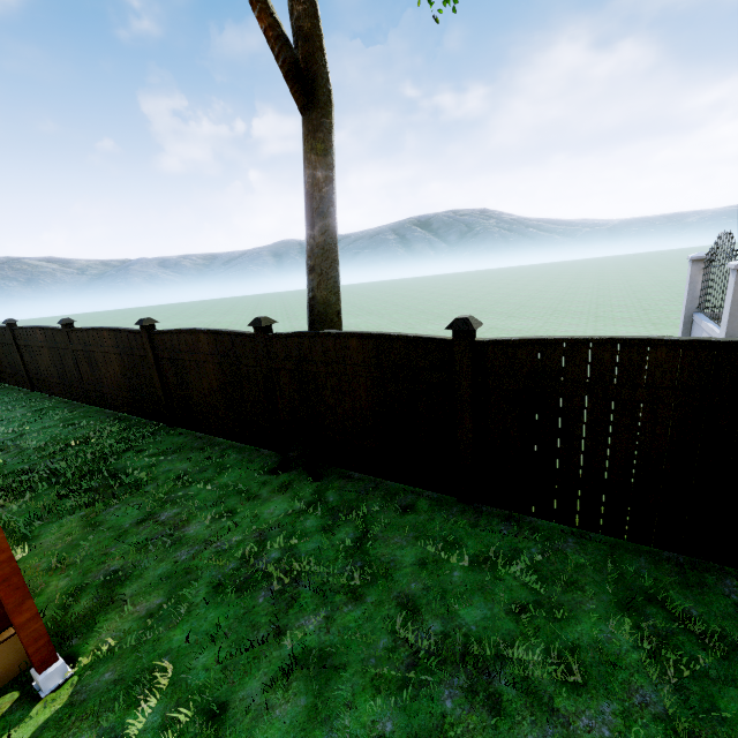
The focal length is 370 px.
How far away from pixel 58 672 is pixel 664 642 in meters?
4.62

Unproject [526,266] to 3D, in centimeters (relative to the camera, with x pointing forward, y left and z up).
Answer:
(5906, -2519, 1633)

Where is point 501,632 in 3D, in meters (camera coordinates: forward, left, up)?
(2.93, -1.05, -2.09)

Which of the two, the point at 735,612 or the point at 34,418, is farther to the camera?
the point at 34,418

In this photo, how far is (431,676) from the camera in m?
2.67

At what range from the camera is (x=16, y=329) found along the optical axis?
10.7m

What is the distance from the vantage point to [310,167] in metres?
5.00

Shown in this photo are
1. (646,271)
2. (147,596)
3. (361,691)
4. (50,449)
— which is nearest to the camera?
(361,691)

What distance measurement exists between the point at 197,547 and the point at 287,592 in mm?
1379

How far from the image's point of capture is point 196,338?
6387 millimetres

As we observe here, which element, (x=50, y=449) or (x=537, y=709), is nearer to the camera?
(x=537, y=709)

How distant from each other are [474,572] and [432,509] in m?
0.99

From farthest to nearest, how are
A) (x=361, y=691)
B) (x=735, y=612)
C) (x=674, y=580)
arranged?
(x=674, y=580)
(x=735, y=612)
(x=361, y=691)

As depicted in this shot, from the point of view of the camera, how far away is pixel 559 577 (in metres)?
3.36

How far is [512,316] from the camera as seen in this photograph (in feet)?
58.1

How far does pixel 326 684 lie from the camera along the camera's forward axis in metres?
2.68

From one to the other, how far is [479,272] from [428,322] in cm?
4194

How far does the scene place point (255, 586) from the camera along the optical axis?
3.58 metres

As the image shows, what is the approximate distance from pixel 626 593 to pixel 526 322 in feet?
46.5

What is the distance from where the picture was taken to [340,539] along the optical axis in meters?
4.08

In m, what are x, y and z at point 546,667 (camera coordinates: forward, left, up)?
(2.66, -1.27, -2.15)

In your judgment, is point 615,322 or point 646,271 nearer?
point 615,322

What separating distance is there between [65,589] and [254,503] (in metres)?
1.98
